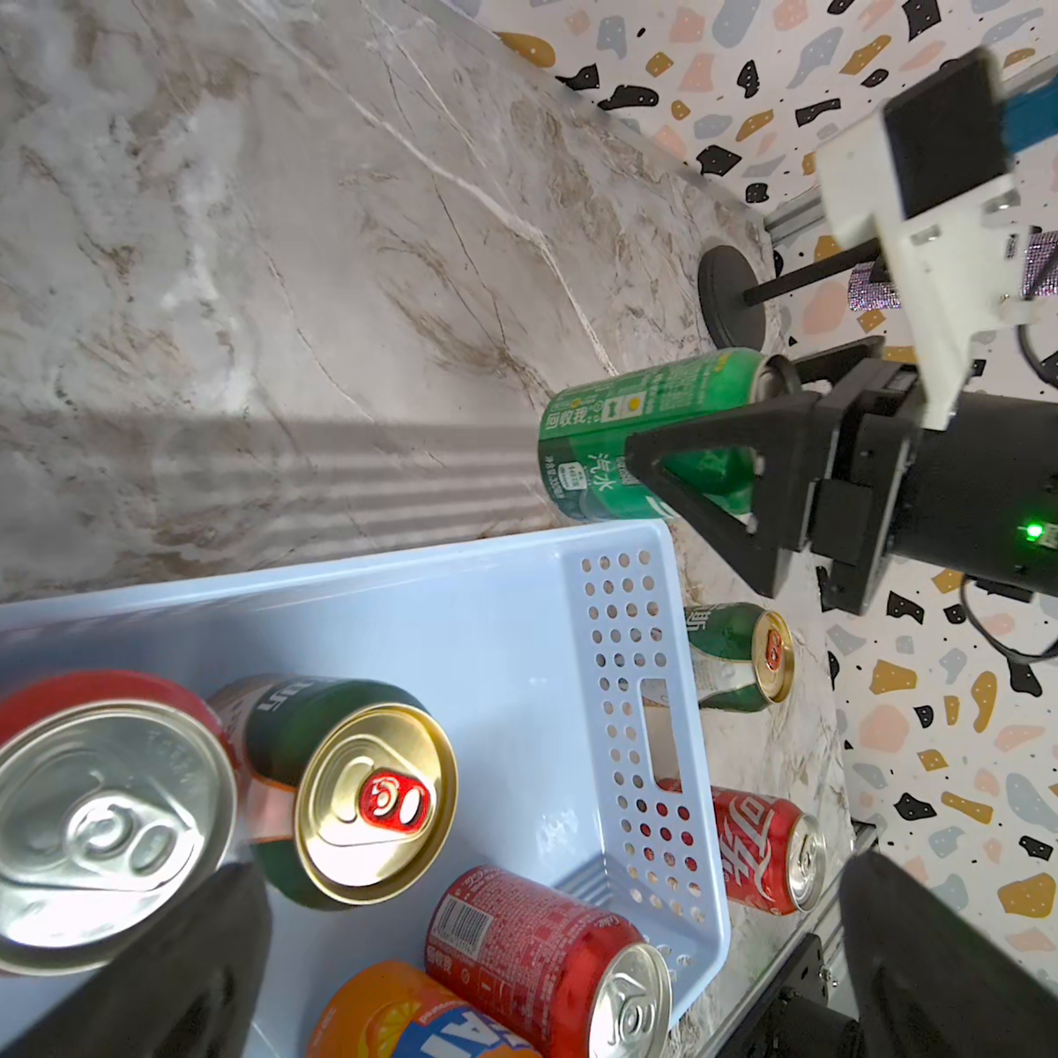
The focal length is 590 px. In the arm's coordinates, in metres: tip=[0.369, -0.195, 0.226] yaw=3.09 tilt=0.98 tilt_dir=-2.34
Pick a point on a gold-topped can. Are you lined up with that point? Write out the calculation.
Gold-topped can: at (347, 762)
Going straight down, the gripper lands at: (299, 803)
Gap right in the image ≈ 0.013 m
Gap up in the image ≈ 0.009 m
Image right, in the arm's axes = (cos(yaw), sin(yaw)) = (cos(3.09), sin(3.09)) = (-0.999, 0.052)
Image up, in the arm's axes = (-sin(yaw), cos(yaw)) = (-0.052, -0.999)
Move = gap right * image right + gap up * image up = 0.013 * (-0.999, 0.052) + 0.009 * (-0.052, -0.999) = (-0.013, -0.008) m
Target = tip + move = (0.369, -0.195) + (-0.013, -0.008) = (0.356, -0.203) m
Distance to move = sqrt((-0.013)^2 + (-0.008)^2) = 0.015 m
Lined up (within 0.02 m)? 0.015 < 0.02, so yes
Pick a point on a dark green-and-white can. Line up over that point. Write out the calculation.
Dark green-and-white can: at (741, 637)
Going straight down, the gripper lands at: (299, 803)
Gap right in the image ≈ 0.257 m
Gap up in the image ≈ 0.055 m
Image right, in the arm's axes = (cos(yaw), sin(yaw)) = (cos(3.09), sin(3.09)) = (-0.999, 0.052)
Image up, in the arm's axes = (-sin(yaw), cos(yaw)) = (-0.052, -0.999)
Move = gap right * image right + gap up * image up = 0.257 * (-0.999, 0.052) + 0.055 * (-0.052, -0.999) = (-0.260, -0.042) m
Target = tip + move = (0.369, -0.195) + (-0.260, -0.042) = (0.109, -0.237) m
Distance to move = sqrt((-0.260)^2 + (-0.042)^2) = 0.263 m
Lined up before moving (within 0.02 m)? 0.263 >= 0.02, so no
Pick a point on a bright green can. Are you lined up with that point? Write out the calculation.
Bright green can: at (712, 383)
Going straight down, the gripper lands at: (299, 803)
Gap right in the image ≈ 0.109 m
Gap up in the image ≈ 0.130 m
Image right, in the arm's axes = (cos(yaw), sin(yaw)) = (cos(3.09), sin(3.09)) = (-0.999, 0.052)
Image up, in the arm's axes = (-sin(yaw), cos(yaw)) = (-0.052, -0.999)
Move = gap right * image right + gap up * image up = 0.109 * (-0.999, 0.052) + 0.130 * (-0.052, -0.999) = (-0.116, -0.124) m
Target = tip + move = (0.369, -0.195) + (-0.116, -0.124) = (0.253, -0.319) m
Distance to move = sqrt((-0.116)^2 + (-0.124)^2) = 0.170 m
Lined up (within 0.02 m)? 0.170 >= 0.02, so no
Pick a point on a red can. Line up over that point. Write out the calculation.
Red can: at (547, 960)
Going straight down, the gripper lands at: (299, 803)
Gap right in the image ≈ 0.120 m
Gap up in the image ≈ -0.076 m
Image right, in the arm's axes = (cos(yaw), sin(yaw)) = (cos(3.09), sin(3.09)) = (-0.999, 0.052)
Image up, in the arm's axes = (-sin(yaw), cos(yaw)) = (-0.052, -0.999)
Move = gap right * image right + gap up * image up = 0.120 * (-0.999, 0.052) + (-0.076) * (-0.052, -0.999) = (-0.116, 0.082) m
Target = tip + move = (0.369, -0.195) + (-0.116, 0.082) = (0.253, -0.113) m
Distance to move = sqrt((-0.116)^2 + 0.082^2) = 0.142 m
Lined up before moving (within 0.02 m)? 0.142 >= 0.02, so no
